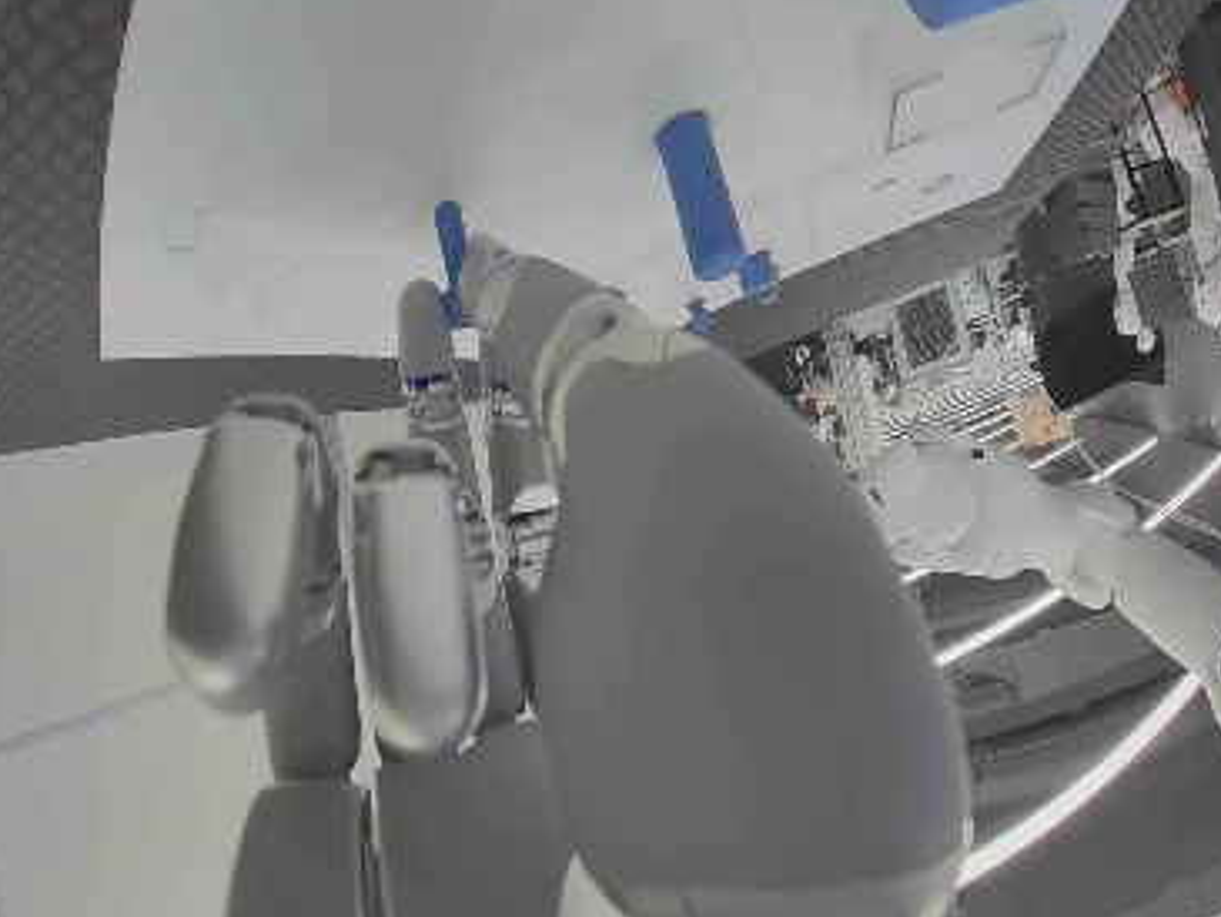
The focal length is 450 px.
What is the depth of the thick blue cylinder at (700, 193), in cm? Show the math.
Physical size ≈ 3.9 cm
Edges: (679, 118), (724, 276)
Size in pixels = √((724 - 679)² + (276 - 118)²) = 164 px
Depth = focal length × physical size / size in pixels = 450 × 3.9 / 164 = 10.7 cm
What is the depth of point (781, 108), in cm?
11.9
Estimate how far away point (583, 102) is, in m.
0.10
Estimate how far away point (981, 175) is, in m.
0.20
